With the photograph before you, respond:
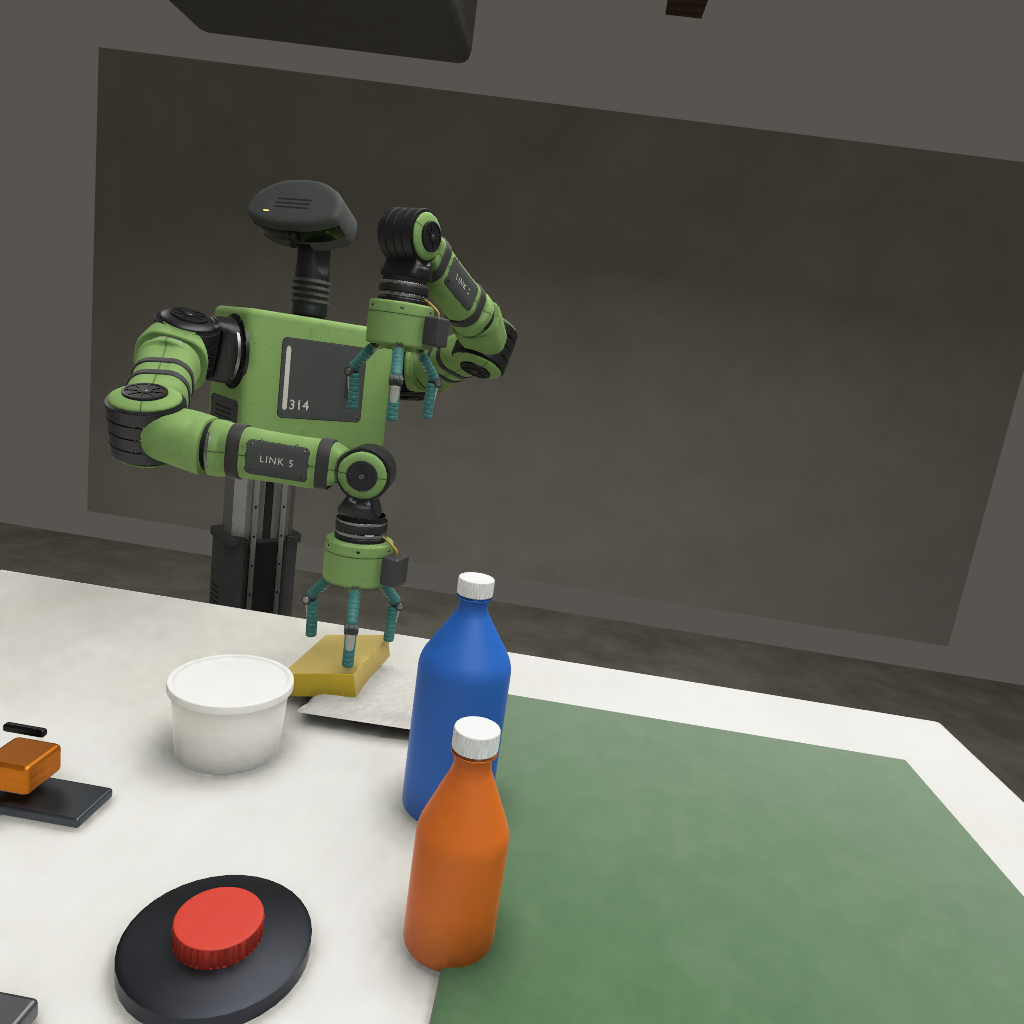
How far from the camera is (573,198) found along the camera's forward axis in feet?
13.340

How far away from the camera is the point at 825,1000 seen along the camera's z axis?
546mm

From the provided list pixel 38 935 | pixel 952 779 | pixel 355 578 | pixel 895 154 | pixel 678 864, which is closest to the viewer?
pixel 38 935

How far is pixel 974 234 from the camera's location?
3.942 meters

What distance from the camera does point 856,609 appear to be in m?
4.374

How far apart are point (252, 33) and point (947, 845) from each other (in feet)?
8.938

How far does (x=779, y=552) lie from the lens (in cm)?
434.6

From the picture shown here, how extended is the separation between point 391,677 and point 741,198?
389.9 cm

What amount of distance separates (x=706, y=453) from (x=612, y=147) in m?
1.783

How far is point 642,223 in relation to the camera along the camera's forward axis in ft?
13.328

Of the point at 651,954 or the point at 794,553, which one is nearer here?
the point at 651,954

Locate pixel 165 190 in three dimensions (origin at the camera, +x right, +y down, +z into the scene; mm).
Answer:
(-2015, -1870, 4231)

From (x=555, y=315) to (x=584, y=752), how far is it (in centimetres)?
362.8

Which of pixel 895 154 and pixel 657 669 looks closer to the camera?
pixel 657 669

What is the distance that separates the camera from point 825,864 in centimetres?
70.9

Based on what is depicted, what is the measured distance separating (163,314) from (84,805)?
29.29 inches

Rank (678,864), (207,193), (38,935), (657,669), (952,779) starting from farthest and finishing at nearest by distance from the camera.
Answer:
(207,193) → (657,669) → (952,779) → (678,864) → (38,935)

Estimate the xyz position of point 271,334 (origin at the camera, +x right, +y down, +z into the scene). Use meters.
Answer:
(-0.390, -0.288, 1.178)

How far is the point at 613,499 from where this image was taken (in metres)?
4.365

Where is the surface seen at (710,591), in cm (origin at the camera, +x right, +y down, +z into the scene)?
(120.7, 48.3, 442.3)

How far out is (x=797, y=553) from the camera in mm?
4339

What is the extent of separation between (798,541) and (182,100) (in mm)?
4373

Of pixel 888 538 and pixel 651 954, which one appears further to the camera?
pixel 888 538
